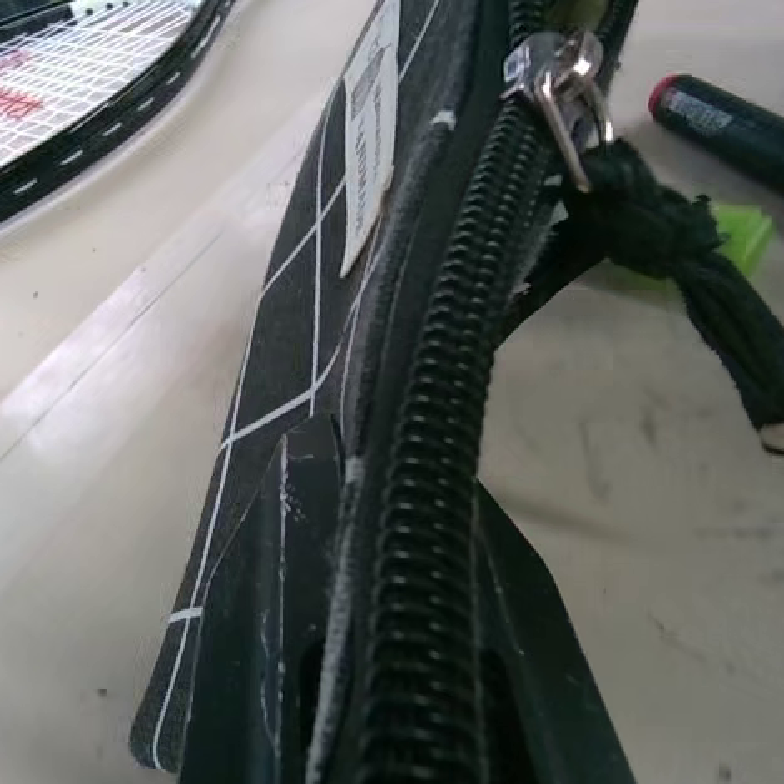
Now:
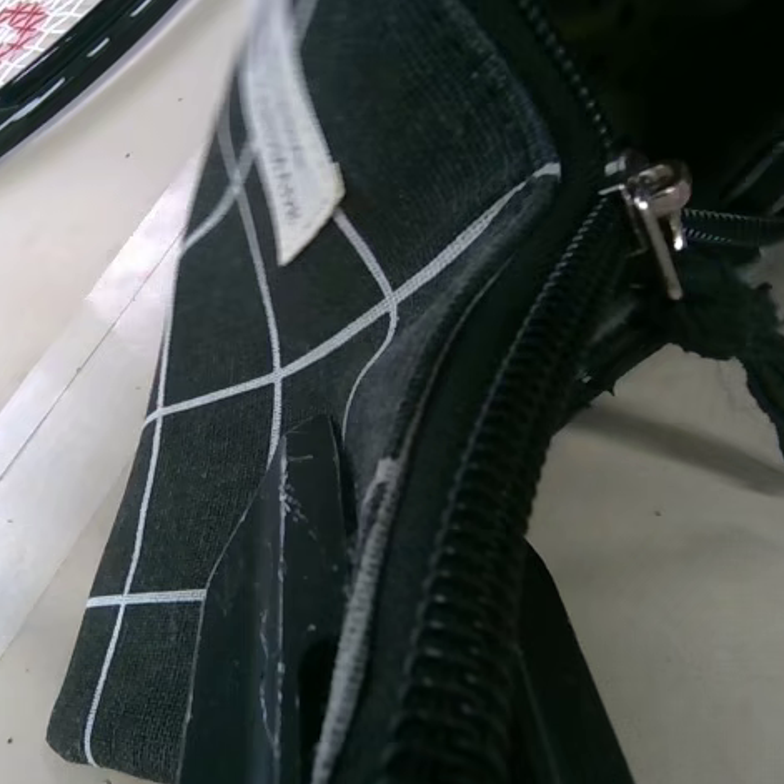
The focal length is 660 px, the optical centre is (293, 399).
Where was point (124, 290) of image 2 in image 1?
[13, 430]
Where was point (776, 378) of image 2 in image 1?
on the gripper
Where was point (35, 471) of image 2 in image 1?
out of view
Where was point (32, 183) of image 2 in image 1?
out of view
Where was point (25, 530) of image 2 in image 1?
out of view
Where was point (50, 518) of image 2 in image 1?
out of view
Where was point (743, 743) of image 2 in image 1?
out of view
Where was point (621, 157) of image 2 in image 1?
on the gripper
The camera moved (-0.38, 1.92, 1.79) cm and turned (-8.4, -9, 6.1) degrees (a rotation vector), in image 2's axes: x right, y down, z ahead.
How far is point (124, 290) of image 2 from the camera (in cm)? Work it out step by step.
Same point in image 1: (13, 430)
Lens distortion: small
Without the rotation = (13, 430) rotated by (8.4, 9, -6.1) degrees = (128, 357)
Disparity in y = 357 − 290 = 67 px
Pixels from centre = 357 − 399 = -42 px
Depth = (focal length × move down − pixels from centre × move ahead) / disparity = (660 × 1.92 − (-42) × 1.79) / 67 = (1267.2 − (-75.18)) / 67 = 1342.38 / 67 = 20.0 cm
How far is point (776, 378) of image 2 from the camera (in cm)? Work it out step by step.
Same point in image 1: it moves with the camera, so can't triangulate
Depth by eye ≈ 9.7 cm
